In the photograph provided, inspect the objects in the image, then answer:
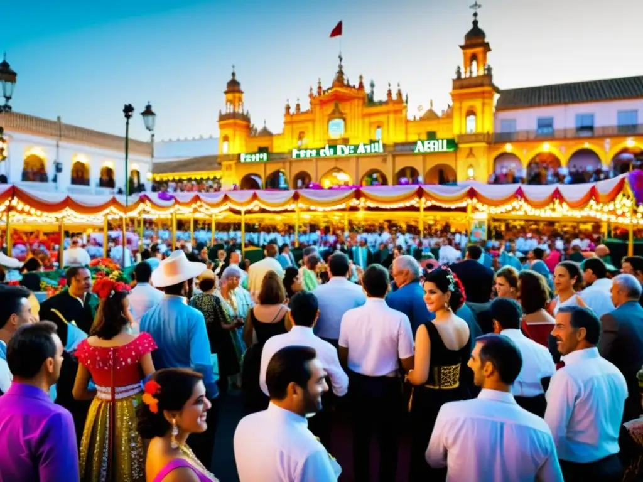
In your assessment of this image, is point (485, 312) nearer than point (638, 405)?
No

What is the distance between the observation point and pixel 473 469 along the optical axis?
197cm

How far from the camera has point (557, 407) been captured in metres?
2.36

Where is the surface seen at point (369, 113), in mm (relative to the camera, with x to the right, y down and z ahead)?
(3280, -8726, 33312)

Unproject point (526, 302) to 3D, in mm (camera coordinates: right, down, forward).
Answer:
(1592, 480, 3789)

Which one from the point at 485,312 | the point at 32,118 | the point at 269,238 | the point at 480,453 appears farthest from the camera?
the point at 32,118

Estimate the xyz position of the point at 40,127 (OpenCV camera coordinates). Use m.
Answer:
(-18.25, -7.40, 31.69)

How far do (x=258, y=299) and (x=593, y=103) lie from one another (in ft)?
102

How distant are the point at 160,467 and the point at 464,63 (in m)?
33.1

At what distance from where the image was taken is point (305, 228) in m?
26.8

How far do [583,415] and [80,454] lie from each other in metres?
2.66

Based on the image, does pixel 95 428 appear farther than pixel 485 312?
No

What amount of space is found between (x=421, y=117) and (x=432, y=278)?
30.9 meters

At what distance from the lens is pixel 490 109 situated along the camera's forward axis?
96.7 ft

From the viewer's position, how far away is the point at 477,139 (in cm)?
2859

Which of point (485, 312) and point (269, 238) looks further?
point (269, 238)

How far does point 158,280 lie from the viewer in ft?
11.3

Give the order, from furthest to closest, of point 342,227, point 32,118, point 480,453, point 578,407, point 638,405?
point 32,118 > point 342,227 > point 638,405 > point 578,407 > point 480,453

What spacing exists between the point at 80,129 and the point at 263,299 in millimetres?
36133

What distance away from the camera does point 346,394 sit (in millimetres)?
3615

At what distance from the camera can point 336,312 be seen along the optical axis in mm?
4387

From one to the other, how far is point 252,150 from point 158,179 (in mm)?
9046

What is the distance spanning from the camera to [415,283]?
164 inches
